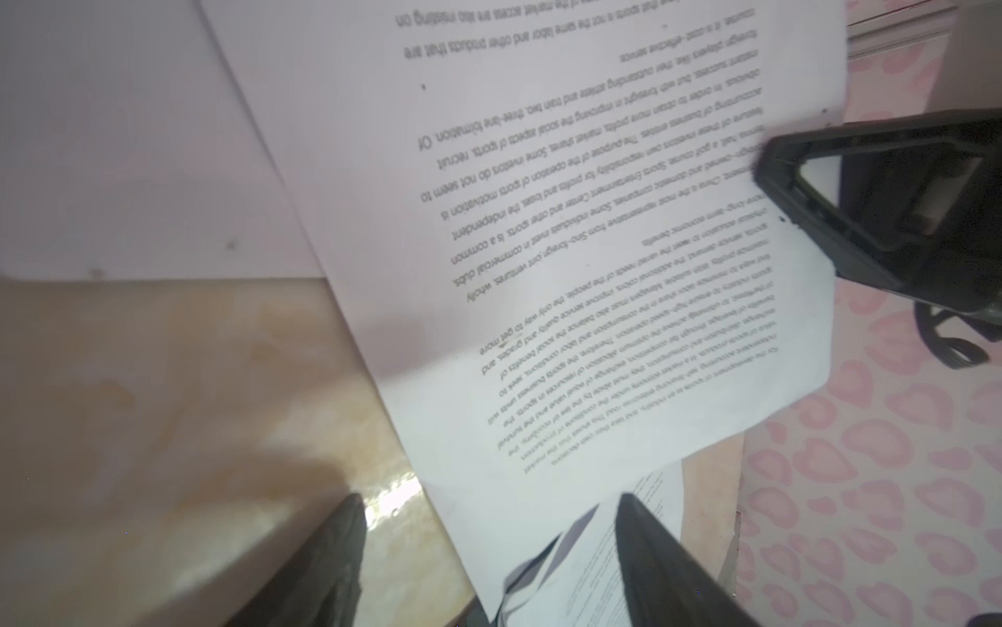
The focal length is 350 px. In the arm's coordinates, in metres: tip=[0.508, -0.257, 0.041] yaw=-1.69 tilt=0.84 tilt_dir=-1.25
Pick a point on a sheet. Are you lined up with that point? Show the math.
Sheet: pixel (582, 294)
Where the gripper would land if lowered vertically: (428, 475)
Offset right in the picture ≈ 0.063 m
Offset up in the picture ≈ 0.051 m
Picture right, in the arm's axes = (cos(yaw), sin(yaw)) = (cos(-1.69), sin(-1.69)) = (-0.119, -0.993)
Picture up, in the arm's axes = (-sin(yaw), cos(yaw)) = (0.993, -0.119)
Move = offset right × picture right + offset up × picture up = 0.063 × (-0.119, -0.993) + 0.051 × (0.993, -0.119) = (0.043, -0.069) m
New position = tip + move = (0.508, -0.257) + (0.043, -0.069) = (0.551, -0.326) m
Distance to move = √(0.043² + (-0.069)²) = 0.081 m
Lined up (within 0.02 m)? 0.081 ≥ 0.02, so no
